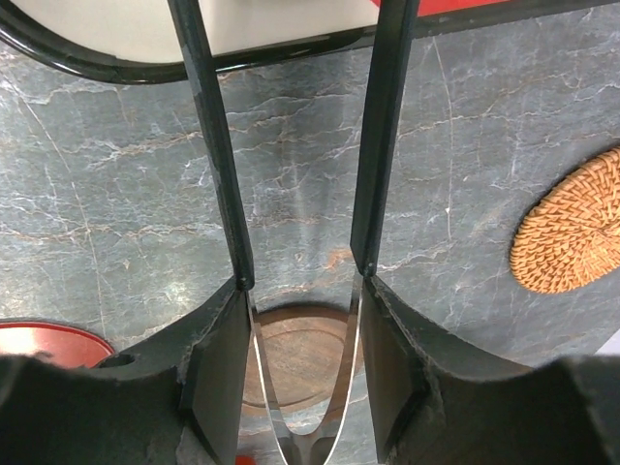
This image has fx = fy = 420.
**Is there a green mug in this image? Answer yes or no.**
No.

**Which lies at a shorter distance from the camera: the spot at pixel (x=404, y=254) or the spot at pixel (x=164, y=181)?**
The spot at pixel (x=164, y=181).

**Find the distance between the woven coaster and the camera. Write 'can't see it' for anything that's not in the picture.**
8.6 in.

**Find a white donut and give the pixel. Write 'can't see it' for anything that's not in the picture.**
can't see it

